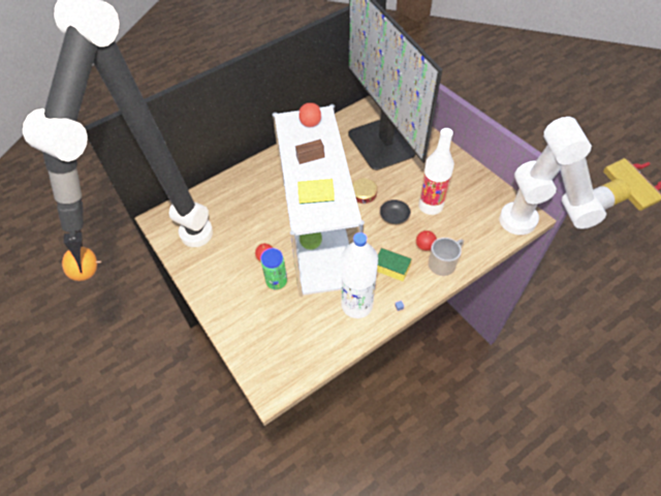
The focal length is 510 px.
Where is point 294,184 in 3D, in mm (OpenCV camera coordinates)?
(-91, -163, 1299)

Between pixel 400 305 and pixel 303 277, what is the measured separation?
28.6cm

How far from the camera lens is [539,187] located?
140.0 centimetres

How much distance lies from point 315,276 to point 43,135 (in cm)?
80.3

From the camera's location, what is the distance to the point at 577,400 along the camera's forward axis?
2.148 meters

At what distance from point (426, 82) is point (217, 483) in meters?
1.639

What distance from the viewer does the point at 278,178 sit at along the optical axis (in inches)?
67.66

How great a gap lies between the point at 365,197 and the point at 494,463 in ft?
3.866

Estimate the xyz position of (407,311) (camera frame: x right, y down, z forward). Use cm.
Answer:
(21.0, 17.4, 141.9)

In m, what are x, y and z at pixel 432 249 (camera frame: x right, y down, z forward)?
(0.281, 0.004, 1.442)

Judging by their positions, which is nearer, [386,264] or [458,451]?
[386,264]

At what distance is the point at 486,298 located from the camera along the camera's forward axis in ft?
6.968

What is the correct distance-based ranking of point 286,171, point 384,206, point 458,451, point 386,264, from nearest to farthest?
1. point 286,171
2. point 386,264
3. point 384,206
4. point 458,451

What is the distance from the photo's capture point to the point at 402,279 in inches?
57.71

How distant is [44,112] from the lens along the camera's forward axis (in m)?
0.927

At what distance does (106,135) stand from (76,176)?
446 mm

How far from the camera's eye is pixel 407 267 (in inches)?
57.35

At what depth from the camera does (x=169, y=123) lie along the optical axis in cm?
151.6

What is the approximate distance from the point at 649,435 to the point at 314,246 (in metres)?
1.573

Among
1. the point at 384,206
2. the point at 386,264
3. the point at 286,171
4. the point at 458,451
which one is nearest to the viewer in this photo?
the point at 286,171

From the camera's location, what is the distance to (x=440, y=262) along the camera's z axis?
1435 millimetres
